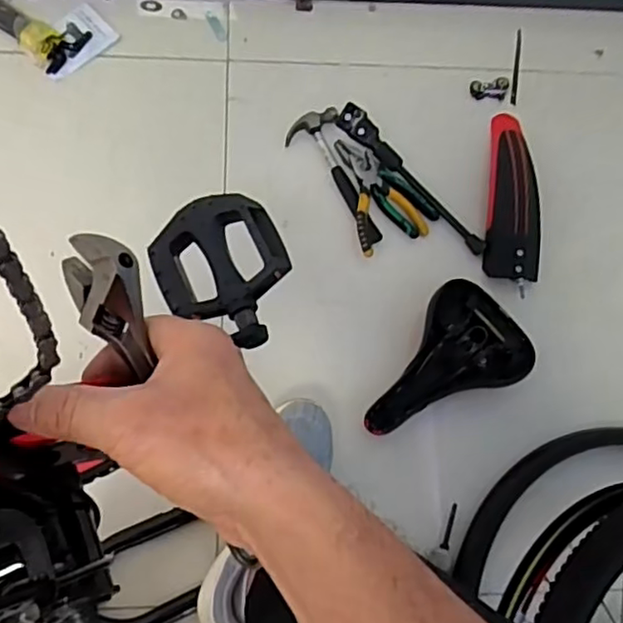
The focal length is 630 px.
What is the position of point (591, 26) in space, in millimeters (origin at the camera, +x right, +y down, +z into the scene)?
(458, -467, 1034)

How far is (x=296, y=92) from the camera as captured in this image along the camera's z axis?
0.975 metres

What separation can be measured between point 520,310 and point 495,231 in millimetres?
118

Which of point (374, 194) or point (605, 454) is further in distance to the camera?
point (374, 194)

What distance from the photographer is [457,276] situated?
0.910m

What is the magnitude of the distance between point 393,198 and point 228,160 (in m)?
0.250

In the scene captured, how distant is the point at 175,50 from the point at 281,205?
0.311m

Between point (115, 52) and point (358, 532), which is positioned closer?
point (358, 532)

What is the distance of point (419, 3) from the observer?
103.9 centimetres

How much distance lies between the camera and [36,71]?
3.106ft

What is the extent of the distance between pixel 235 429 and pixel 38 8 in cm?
97.0

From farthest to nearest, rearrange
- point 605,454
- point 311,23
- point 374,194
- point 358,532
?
point 311,23, point 374,194, point 605,454, point 358,532

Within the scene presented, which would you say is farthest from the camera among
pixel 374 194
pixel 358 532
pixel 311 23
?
pixel 311 23

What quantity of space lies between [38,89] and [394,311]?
627 millimetres

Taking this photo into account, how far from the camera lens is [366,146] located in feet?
3.078

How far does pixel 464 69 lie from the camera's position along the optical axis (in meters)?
1.006

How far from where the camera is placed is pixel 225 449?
258 mm

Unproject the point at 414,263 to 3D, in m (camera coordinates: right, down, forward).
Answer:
(0.150, -0.070, 0.924)

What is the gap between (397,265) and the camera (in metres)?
0.925

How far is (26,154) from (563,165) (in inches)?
31.33

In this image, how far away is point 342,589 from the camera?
0.798 ft

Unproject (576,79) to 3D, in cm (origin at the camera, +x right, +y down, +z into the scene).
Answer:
(41.7, -36.5, 99.3)

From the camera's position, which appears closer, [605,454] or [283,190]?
[605,454]
